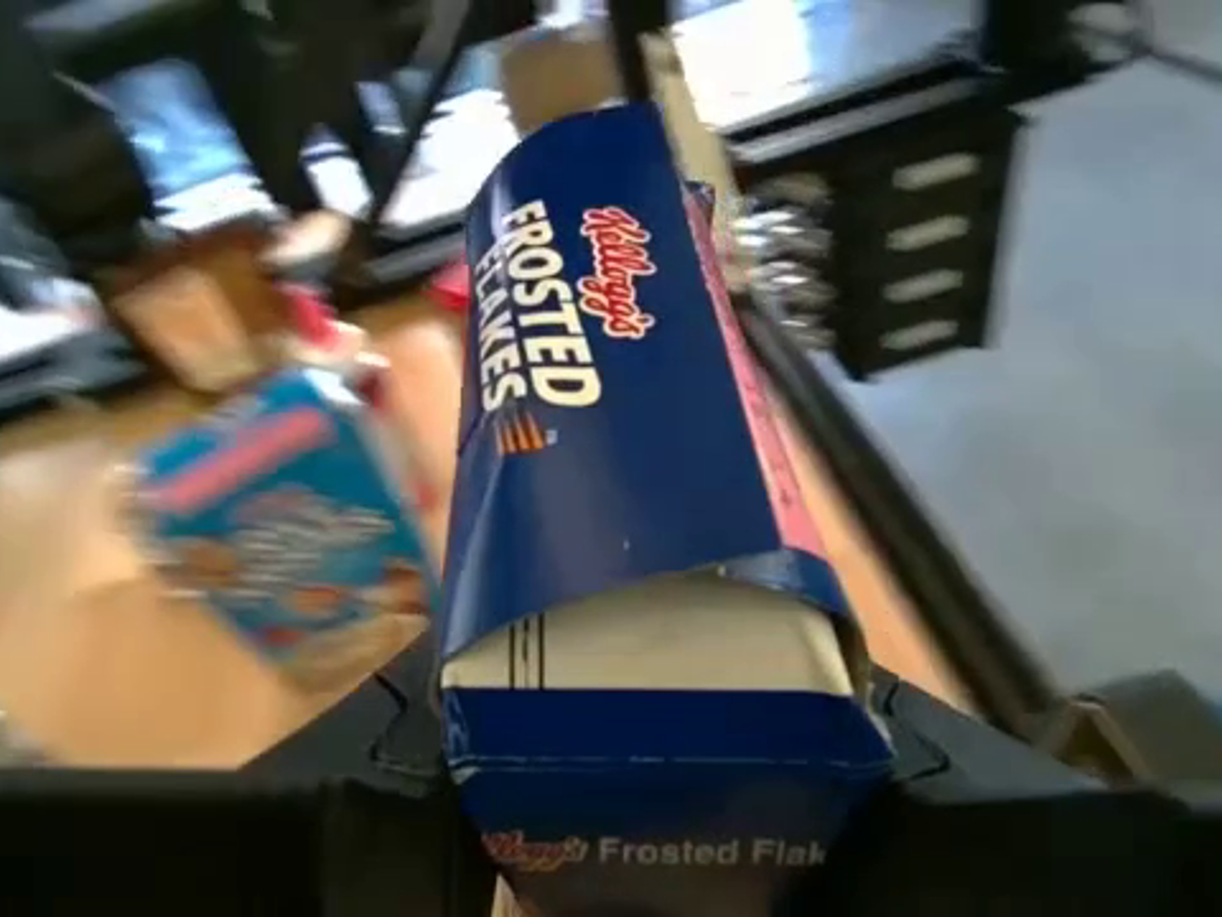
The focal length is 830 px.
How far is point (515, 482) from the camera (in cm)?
7.3
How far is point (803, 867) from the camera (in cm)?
6.9
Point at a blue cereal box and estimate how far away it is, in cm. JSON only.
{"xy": [665, 742], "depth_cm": 6.1}
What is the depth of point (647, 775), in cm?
6.2
